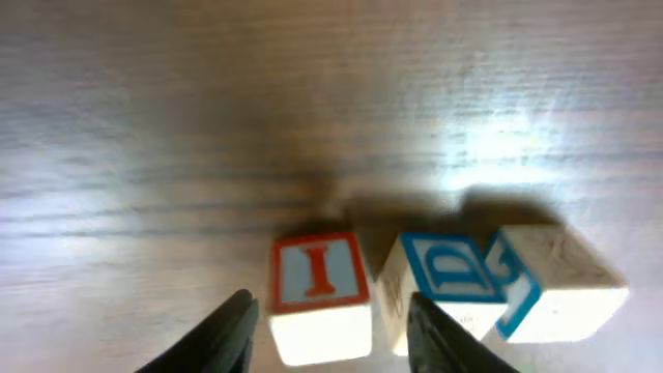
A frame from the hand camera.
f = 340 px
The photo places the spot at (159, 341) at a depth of 14.3 centimetres.
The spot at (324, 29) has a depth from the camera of 7.8 centimetres.
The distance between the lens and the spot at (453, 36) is 8.1 centimetres.
